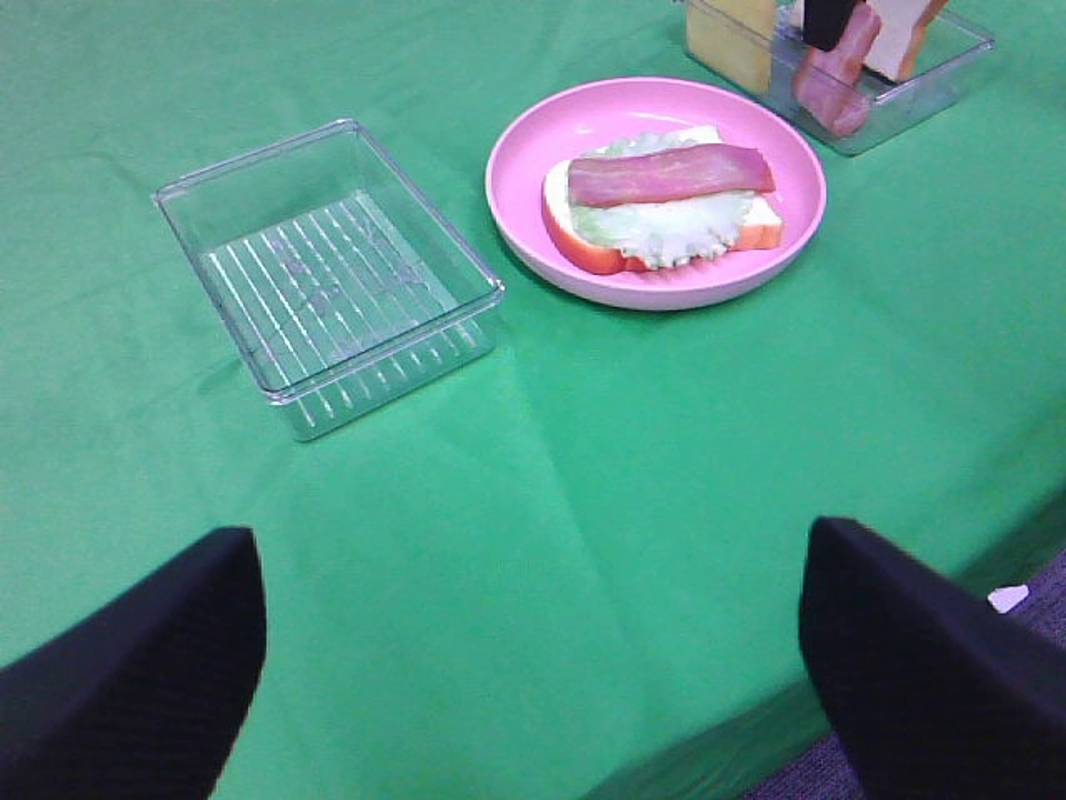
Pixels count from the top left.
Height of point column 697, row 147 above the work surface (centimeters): 3
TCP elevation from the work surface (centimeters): 24
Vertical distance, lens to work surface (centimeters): 36
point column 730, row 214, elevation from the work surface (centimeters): 3
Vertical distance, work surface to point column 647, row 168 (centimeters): 3
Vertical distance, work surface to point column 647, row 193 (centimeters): 3
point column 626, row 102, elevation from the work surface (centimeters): 2
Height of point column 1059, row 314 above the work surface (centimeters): 0
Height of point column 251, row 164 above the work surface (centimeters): 4
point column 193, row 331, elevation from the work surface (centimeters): 0
